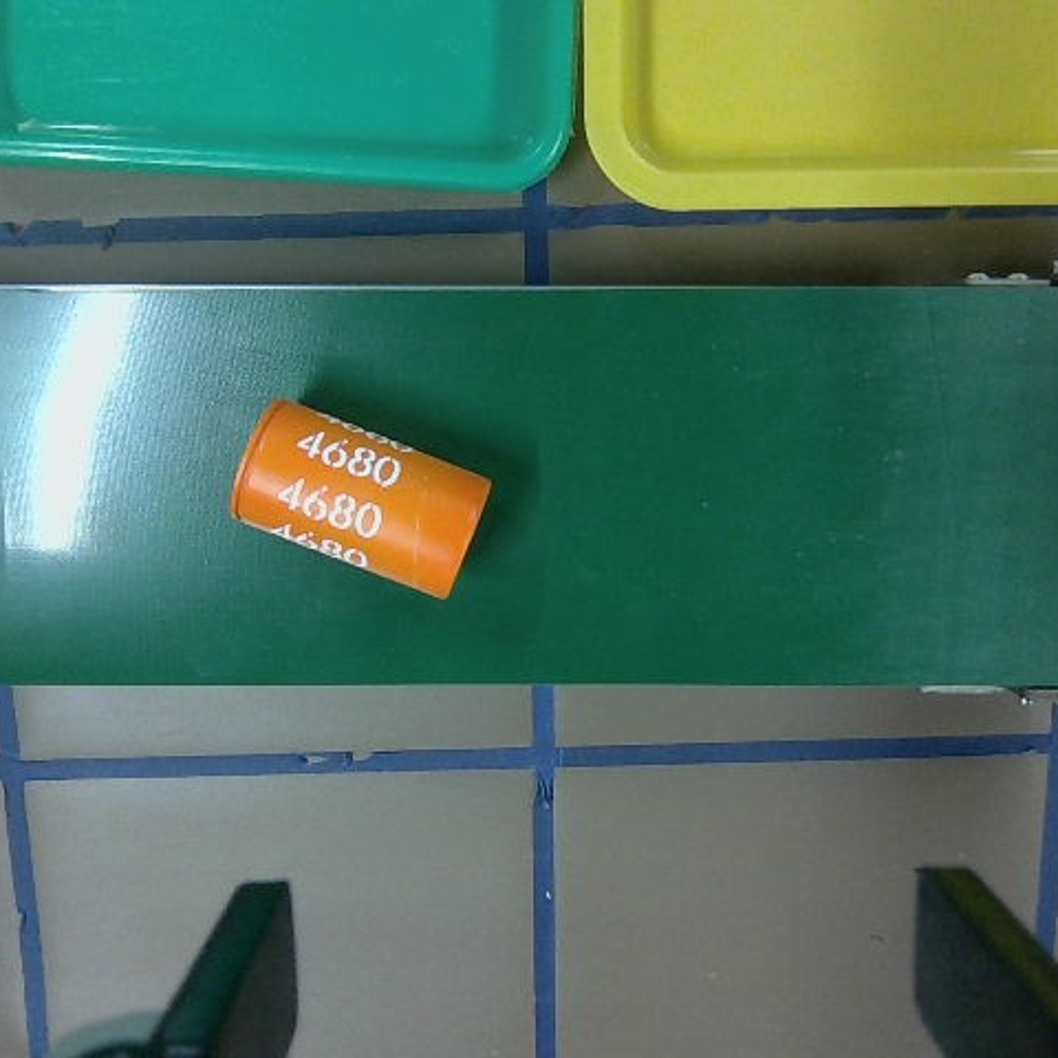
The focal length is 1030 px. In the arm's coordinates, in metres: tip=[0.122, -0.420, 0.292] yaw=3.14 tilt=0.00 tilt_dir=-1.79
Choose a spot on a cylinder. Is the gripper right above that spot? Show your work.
Cylinder: pixel (325, 483)
Going straight down, the gripper lands at: (555, 618)
Error right in the image ≈ -0.078 m
Error up in the image ≈ 0.054 m
Image right, in the arm's axes = (cos(yaw), sin(yaw)) = (cos(3.14), sin(3.14)) = (-1.000, 0.002)
Image up, in the arm's axes = (-sin(yaw), cos(yaw)) = (-0.002, -1.000)
Move = error right × image right + error up × image up = -0.078 × (-1.000, 0.002) + 0.054 × (-0.002, -1.000) = (0.078, -0.054) m
Target = tip + move = (0.122, -0.420) + (0.078, -0.054) = (0.200, -0.474) m
Length of the move = √(0.078² + (-0.054)²) = 0.095 m
Lined up (within 0.02 m)? 0.095 ≥ 0.02, so no
